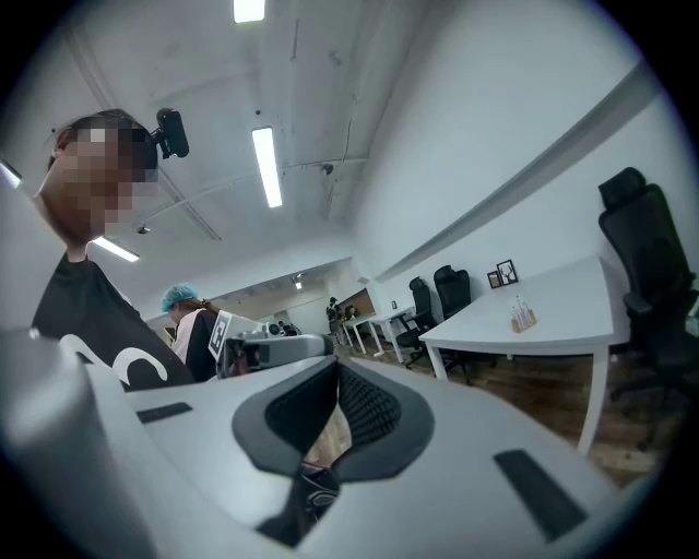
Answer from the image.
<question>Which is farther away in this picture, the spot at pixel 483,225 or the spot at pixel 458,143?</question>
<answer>the spot at pixel 483,225</answer>
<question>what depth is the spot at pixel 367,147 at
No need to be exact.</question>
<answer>~201 centimeters</answer>
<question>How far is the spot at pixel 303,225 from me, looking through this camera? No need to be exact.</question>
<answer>~342 centimeters</answer>
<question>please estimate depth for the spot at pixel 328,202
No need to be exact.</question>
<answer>~306 centimeters</answer>
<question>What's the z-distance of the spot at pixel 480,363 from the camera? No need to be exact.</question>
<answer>~135 centimeters</answer>
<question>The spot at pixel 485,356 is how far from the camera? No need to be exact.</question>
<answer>~133 centimeters</answer>
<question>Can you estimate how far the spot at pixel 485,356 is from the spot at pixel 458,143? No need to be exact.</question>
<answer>~204 centimeters</answer>
